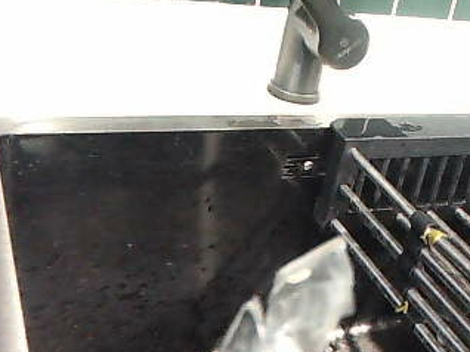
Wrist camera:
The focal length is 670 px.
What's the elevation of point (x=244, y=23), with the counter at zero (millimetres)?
about 42 mm
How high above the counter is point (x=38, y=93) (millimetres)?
about 0 mm
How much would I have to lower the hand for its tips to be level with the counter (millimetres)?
about 140 mm
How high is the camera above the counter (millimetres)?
about 208 mm
